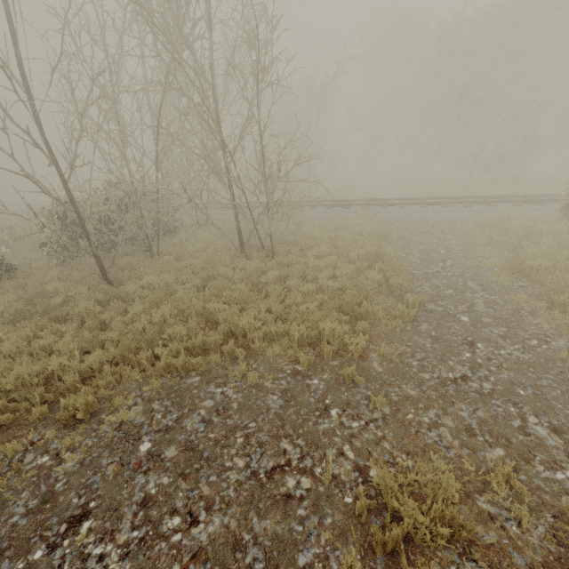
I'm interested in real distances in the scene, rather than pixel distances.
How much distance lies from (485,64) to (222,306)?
94.1 feet

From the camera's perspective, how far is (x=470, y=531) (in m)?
2.96

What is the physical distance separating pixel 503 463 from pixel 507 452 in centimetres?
20

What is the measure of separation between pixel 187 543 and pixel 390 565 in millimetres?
2213

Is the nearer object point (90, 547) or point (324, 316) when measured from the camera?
point (90, 547)

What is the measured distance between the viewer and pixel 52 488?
12.8 ft

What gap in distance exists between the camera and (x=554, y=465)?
3.66 metres

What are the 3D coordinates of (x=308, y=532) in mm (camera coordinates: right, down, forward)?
(277, 2813, 3221)

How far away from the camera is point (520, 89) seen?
2166 centimetres

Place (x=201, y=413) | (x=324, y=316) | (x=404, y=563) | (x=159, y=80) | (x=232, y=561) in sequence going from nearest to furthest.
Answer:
(x=404, y=563) → (x=232, y=561) → (x=201, y=413) → (x=324, y=316) → (x=159, y=80)

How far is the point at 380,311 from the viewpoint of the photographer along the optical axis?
7.08 meters

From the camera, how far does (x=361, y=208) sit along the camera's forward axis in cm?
1639

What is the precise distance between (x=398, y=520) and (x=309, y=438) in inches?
56.2

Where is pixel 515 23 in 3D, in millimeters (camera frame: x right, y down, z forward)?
(14521, -16423, 17906)

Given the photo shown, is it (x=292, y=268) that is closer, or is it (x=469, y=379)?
(x=469, y=379)

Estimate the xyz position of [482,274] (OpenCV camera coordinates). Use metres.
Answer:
(6.17, -0.32, 8.87)

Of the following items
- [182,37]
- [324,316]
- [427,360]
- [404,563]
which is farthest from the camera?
[182,37]

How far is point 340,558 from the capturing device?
3.00 meters

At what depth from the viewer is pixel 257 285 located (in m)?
8.73

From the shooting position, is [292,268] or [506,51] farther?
[506,51]

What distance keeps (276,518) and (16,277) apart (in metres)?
13.9
